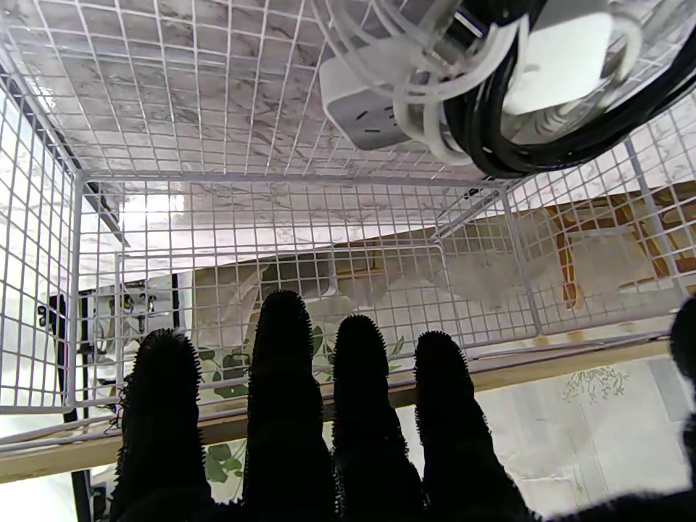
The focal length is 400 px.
How far is the spot at (625, 263) to the white adapter seen at (560, 57) (millimeters)? Just the number.

686

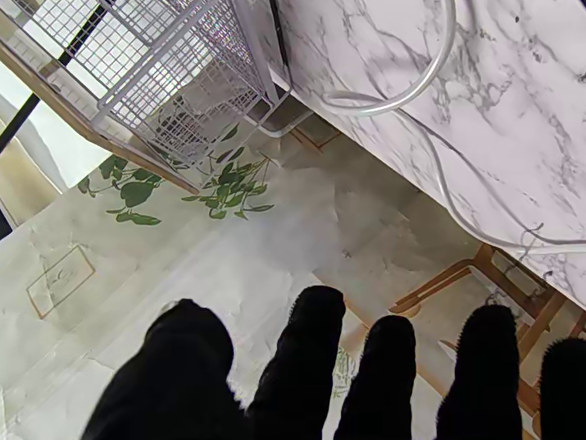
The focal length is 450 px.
How far is the spot at (7, 29) to the spot at (23, 322) (millimeters)? Just the number.

630

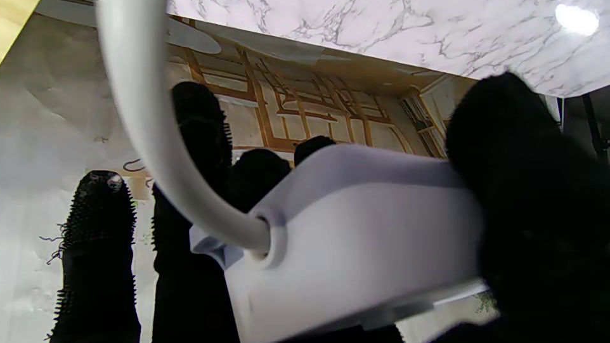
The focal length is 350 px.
How far is the power strip seen at (361, 241) to the spot at (469, 245) (millimeters)? Just the number.

20

